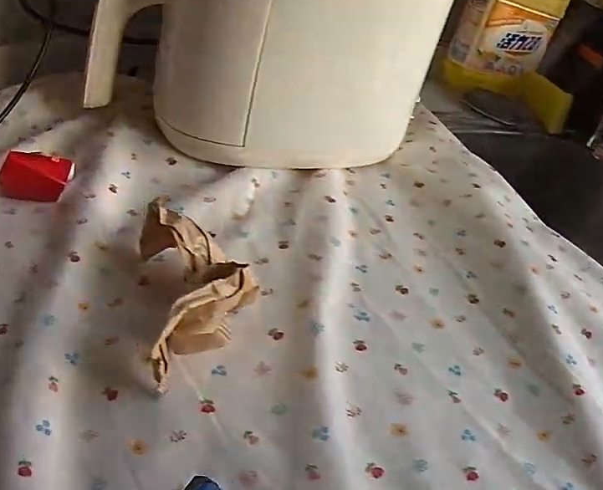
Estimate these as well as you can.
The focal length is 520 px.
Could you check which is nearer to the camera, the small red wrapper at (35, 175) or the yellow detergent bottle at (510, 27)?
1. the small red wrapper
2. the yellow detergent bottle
1. the small red wrapper
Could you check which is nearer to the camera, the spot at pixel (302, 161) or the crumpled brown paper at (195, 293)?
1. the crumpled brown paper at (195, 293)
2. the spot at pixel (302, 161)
1. the crumpled brown paper at (195, 293)
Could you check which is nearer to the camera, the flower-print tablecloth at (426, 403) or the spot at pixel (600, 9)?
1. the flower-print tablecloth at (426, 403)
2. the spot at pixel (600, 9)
1. the flower-print tablecloth at (426, 403)
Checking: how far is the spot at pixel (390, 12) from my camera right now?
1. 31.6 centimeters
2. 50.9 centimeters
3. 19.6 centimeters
1. 31.6 centimeters
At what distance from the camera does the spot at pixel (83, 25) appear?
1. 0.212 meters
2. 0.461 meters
2. 0.461 meters
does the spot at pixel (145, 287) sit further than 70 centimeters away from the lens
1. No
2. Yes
1. No
